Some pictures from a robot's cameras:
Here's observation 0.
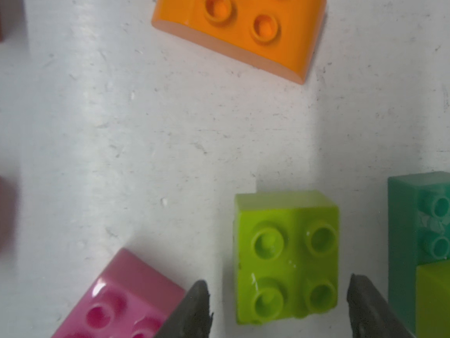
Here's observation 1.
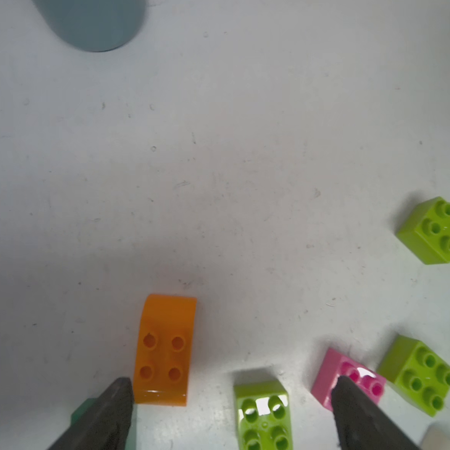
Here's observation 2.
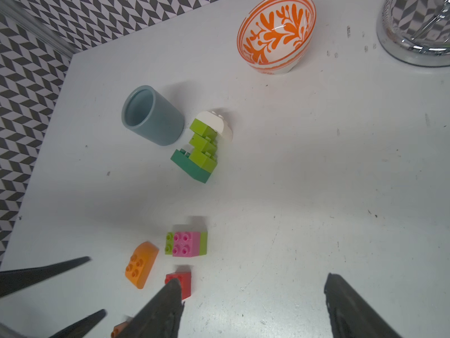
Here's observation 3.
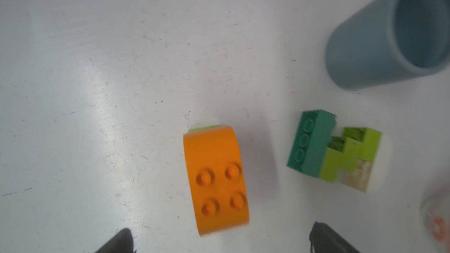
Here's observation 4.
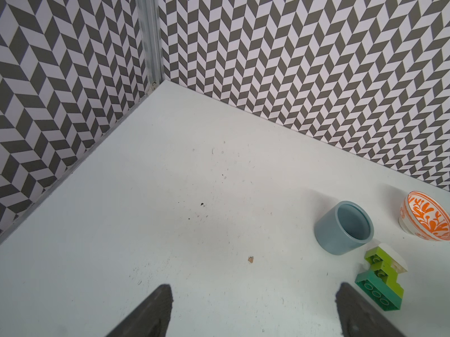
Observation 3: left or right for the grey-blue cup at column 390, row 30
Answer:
right
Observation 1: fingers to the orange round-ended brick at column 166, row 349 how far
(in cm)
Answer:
6.5
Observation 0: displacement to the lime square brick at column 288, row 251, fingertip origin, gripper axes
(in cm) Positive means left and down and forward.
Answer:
(-0.6, -1.8, -0.1)
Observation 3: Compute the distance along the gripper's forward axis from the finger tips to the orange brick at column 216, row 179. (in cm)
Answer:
1.9
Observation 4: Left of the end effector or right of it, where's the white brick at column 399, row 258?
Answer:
right
